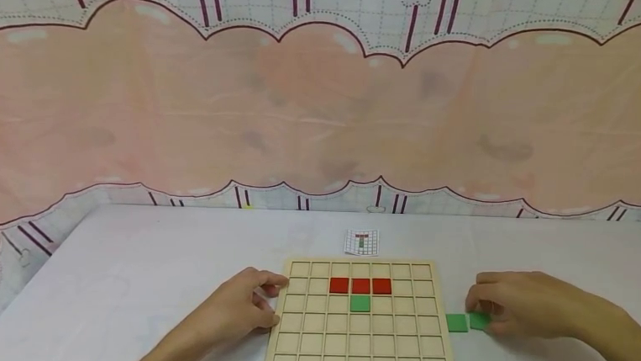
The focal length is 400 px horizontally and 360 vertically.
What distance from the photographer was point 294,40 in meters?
0.472

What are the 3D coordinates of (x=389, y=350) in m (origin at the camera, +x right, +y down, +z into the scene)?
(0.085, 0.228, 0.497)

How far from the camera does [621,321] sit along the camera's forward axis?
0.379 metres

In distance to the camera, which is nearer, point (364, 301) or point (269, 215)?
point (364, 301)

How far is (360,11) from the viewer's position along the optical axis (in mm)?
434

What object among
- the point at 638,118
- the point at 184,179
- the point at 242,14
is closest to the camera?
the point at 242,14

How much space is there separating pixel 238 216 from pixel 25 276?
0.307m

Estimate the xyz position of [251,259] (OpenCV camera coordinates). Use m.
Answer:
(-0.105, 0.132, 0.631)

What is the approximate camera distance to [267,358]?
501mm

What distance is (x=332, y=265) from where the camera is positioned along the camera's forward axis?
60.6 cm

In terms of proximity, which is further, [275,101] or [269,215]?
[269,215]

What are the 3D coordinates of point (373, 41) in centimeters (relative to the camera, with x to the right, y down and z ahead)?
(6.2, -17.8, 45.4)

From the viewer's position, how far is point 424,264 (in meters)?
0.597

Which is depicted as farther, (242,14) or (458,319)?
(458,319)

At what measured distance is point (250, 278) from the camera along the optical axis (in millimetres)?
512

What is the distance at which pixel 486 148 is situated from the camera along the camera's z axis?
0.564 meters

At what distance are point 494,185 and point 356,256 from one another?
0.822ft

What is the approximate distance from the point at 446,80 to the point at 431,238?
0.939 feet

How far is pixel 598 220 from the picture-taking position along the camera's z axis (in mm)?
640

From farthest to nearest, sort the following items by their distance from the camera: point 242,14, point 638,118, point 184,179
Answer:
point 184,179, point 638,118, point 242,14

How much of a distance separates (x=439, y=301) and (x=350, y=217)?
214 mm

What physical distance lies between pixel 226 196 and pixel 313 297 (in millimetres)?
251

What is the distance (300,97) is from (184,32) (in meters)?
0.161
